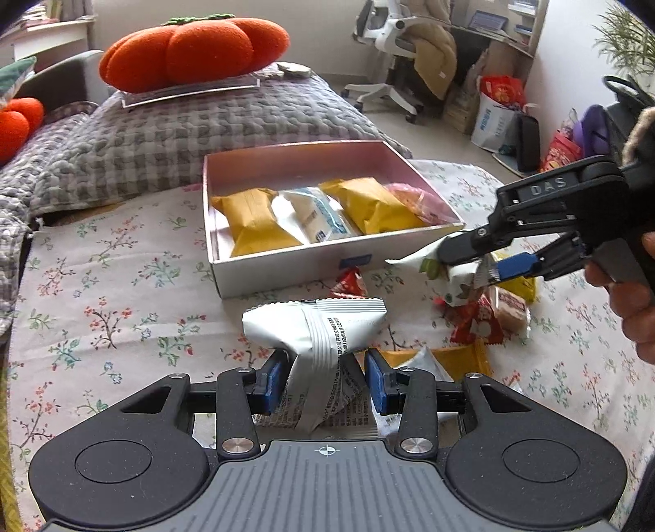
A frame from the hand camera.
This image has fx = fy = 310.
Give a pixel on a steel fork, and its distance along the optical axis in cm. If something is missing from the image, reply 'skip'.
skip
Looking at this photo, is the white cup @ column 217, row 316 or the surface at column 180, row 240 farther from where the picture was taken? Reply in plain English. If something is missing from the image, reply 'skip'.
skip
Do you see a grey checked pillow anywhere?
yes
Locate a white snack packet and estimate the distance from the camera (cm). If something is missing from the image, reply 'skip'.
column 315, row 327, 13 cm
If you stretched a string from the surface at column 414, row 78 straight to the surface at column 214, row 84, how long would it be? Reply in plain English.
The actual distance between the surface at column 414, row 78 and the surface at column 214, row 84 is close to 167 cm.
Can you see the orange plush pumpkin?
yes
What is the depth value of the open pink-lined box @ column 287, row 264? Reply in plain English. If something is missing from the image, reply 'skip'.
The open pink-lined box @ column 287, row 264 lies at roughly 25 cm from the camera.
